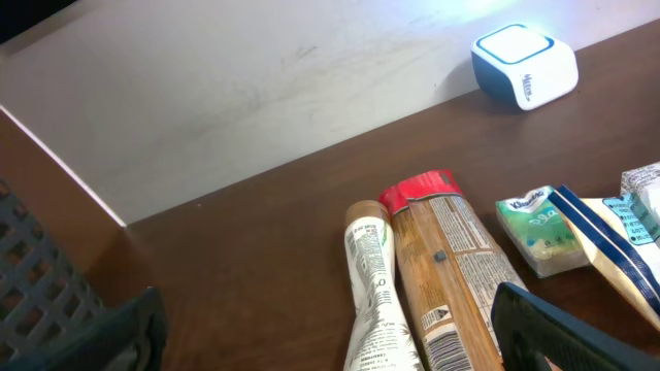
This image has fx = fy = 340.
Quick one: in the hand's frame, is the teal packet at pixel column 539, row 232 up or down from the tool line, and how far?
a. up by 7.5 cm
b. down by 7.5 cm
b
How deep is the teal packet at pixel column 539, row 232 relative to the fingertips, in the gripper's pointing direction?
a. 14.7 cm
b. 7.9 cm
a
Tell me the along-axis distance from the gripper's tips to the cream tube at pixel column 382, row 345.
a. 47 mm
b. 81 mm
b
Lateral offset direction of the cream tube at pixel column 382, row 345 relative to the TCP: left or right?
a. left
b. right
b
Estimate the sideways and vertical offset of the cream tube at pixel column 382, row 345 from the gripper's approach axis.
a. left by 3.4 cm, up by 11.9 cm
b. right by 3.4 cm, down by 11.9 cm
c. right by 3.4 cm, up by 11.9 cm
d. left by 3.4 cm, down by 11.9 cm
b
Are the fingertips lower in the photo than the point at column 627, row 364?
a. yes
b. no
b
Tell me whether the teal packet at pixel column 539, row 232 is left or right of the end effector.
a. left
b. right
b
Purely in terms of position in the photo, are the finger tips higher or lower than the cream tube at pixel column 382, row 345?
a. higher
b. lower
a
